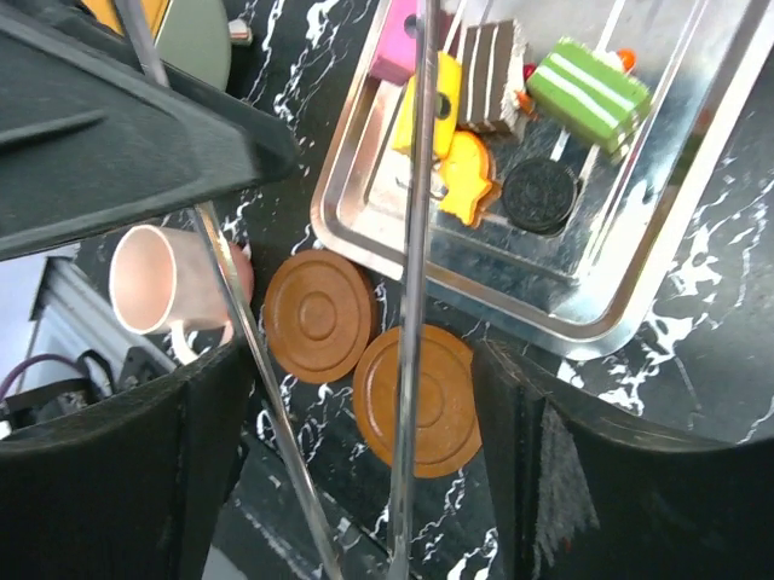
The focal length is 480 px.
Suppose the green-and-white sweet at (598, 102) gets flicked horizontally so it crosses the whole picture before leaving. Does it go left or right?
left
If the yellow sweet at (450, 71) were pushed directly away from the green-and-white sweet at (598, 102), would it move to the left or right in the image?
left
